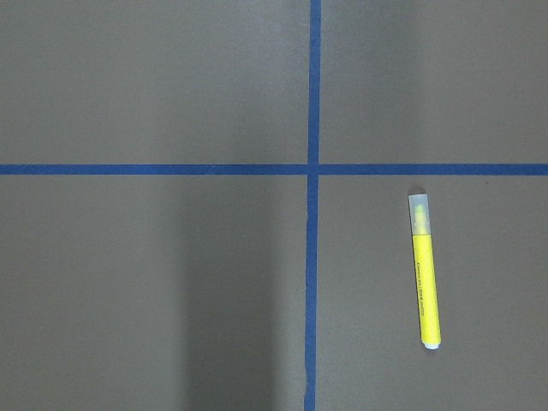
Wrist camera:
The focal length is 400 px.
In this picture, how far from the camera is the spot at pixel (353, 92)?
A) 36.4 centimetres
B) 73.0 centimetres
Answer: A)
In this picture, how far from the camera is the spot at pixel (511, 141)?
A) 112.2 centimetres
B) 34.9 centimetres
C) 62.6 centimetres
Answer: B)
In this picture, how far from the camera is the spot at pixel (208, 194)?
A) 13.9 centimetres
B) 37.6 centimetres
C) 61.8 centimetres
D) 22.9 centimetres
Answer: B)
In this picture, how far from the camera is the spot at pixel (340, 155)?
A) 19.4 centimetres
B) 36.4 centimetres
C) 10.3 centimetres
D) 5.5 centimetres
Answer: B)
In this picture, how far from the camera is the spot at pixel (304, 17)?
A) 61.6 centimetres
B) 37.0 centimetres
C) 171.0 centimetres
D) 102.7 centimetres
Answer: B)
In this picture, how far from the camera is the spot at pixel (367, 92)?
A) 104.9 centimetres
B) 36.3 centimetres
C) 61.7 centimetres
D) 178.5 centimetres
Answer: B)
